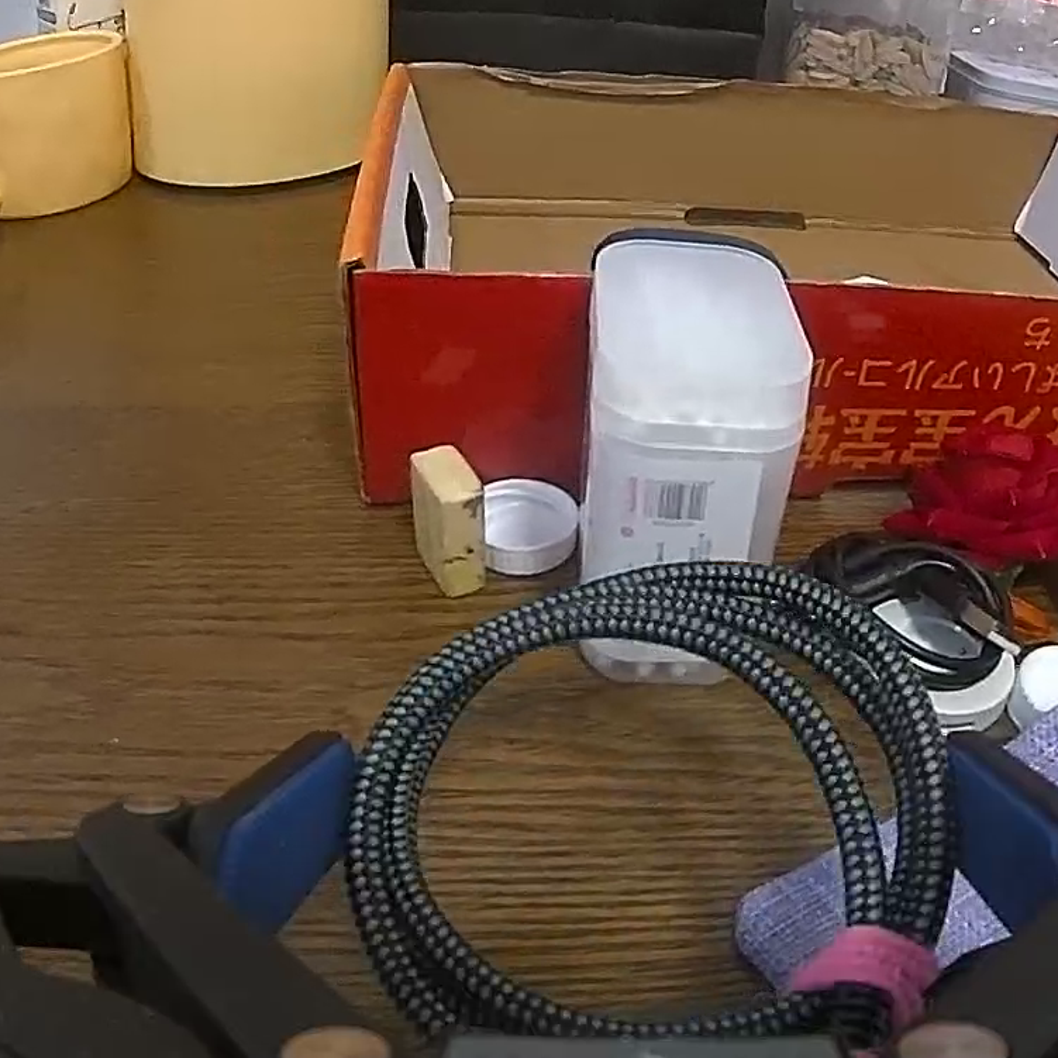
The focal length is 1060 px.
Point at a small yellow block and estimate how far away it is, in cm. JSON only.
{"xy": [445, 492], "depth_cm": 24.2}
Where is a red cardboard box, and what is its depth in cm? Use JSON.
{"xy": [978, 262], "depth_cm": 48.3}
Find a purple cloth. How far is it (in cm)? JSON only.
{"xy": [791, 917], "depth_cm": 18.6}
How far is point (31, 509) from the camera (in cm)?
27.0
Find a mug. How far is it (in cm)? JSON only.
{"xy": [31, 130], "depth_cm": 42.1}
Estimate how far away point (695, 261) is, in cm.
23.8
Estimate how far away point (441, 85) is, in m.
0.431
